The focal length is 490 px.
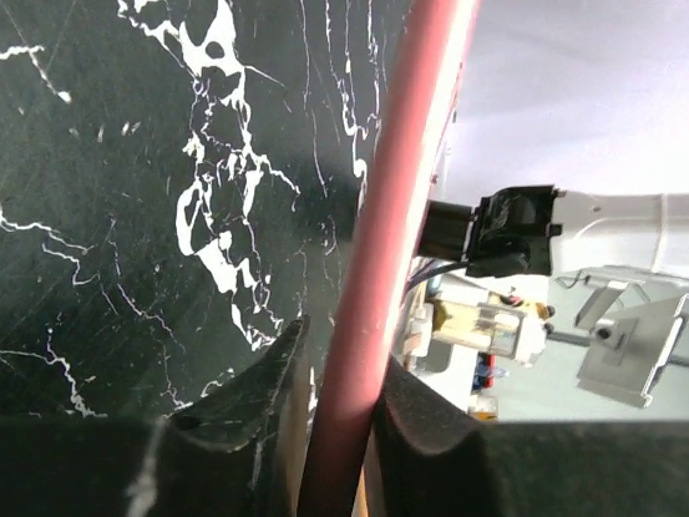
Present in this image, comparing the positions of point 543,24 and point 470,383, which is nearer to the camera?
point 543,24

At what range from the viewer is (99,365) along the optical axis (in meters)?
0.12

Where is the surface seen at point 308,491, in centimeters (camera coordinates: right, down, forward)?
(-0.7, 4.4, 8.9)

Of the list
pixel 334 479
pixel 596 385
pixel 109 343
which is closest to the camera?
pixel 334 479

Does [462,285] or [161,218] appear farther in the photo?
[462,285]

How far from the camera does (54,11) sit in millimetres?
91

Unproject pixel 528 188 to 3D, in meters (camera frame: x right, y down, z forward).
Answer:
(0.182, -0.069, 0.487)

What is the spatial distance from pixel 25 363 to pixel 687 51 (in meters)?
0.74

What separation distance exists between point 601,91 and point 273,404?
0.71 meters

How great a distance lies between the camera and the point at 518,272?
1.577ft

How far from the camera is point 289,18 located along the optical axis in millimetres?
182

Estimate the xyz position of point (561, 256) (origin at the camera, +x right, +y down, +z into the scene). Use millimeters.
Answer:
(203, -2, 459)

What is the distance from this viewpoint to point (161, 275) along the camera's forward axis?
13.6cm

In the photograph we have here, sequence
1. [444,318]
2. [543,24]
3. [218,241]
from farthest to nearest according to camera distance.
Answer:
1. [444,318]
2. [543,24]
3. [218,241]

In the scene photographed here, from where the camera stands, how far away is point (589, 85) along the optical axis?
0.65 m

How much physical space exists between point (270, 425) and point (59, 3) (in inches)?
3.40

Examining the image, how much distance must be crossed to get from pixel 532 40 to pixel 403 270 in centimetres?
65.5

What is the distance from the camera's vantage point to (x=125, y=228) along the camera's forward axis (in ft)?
0.39

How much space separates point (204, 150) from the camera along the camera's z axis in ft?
0.48

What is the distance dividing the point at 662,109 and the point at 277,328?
65.7cm

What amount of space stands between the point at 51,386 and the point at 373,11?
0.836 ft

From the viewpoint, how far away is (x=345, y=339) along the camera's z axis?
0.285 ft

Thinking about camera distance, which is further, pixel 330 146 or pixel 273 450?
pixel 330 146
